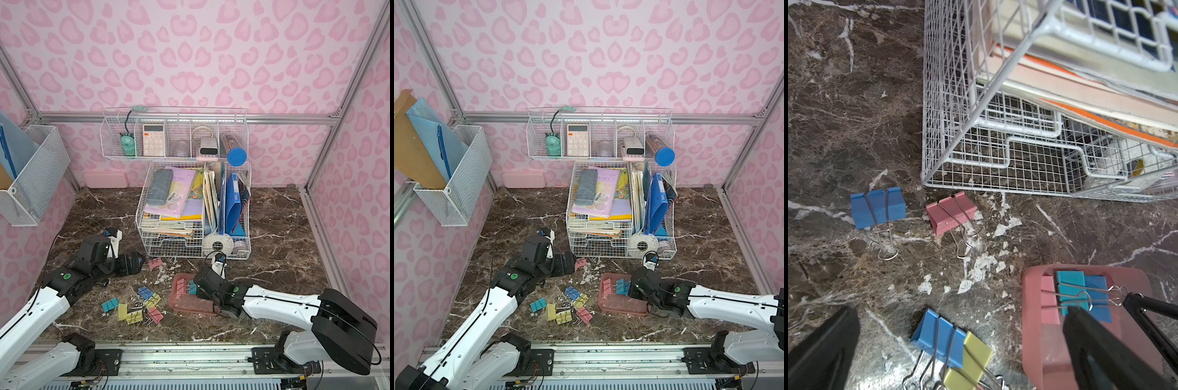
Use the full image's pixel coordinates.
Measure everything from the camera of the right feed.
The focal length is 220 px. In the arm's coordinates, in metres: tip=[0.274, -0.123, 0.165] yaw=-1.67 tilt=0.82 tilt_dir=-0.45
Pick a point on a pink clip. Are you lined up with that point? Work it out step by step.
Pink clip: at (950, 212)
Spot straight below the gripper: (912, 286)
Offset right in the image ≈ 0.033 m
Offset up in the image ≈ 0.072 m
Image right, in the arm's axes = (cos(yaw), sin(yaw)) = (cos(-1.67), sin(-1.67)) = (-0.099, -0.995)
Image up, in the arm's axes = (-sin(yaw), cos(yaw)) = (0.995, -0.099)
Move = offset right × image right + offset up × image up = 0.033 × (-0.099, -0.995) + 0.072 × (0.995, -0.099) = (0.068, -0.040) m
New position = tip + move = (0.274, -0.123) + (0.068, -0.040) = (0.342, -0.163) m
Length of the move = √(0.068² + (-0.040)²) = 0.079 m
Lined up (within 0.02 m)? 0.079 ≥ 0.02, so no
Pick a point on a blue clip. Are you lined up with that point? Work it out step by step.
Blue clip: at (877, 208)
Spot straight below the gripper: (912, 286)
Offset right in the image ≈ -0.041 m
Offset up in the image ≈ 0.070 m
Image right, in the arm's axes = (cos(yaw), sin(yaw)) = (cos(-1.67), sin(-1.67)) = (-0.099, -0.995)
Image up, in the arm's axes = (-sin(yaw), cos(yaw)) = (0.995, -0.099)
Move = offset right × image right + offset up × image up = -0.041 × (-0.099, -0.995) + 0.070 × (0.995, -0.099) = (0.074, 0.034) m
New position = tip + move = (0.274, -0.123) + (0.074, 0.034) = (0.348, -0.089) m
Length of the move = √(0.074² + 0.034²) = 0.081 m
Lined up (within 0.02 m)? 0.081 ≥ 0.02, so no
